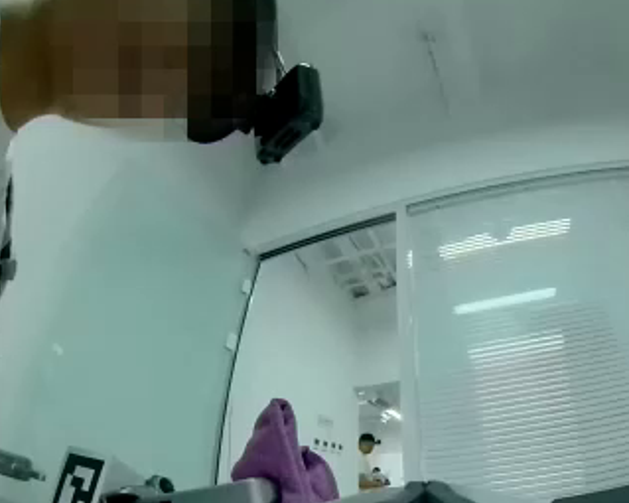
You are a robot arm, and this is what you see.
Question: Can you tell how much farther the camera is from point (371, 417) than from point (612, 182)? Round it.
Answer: 67 in

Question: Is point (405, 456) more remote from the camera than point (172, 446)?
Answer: no

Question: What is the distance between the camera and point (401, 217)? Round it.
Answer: 59 in

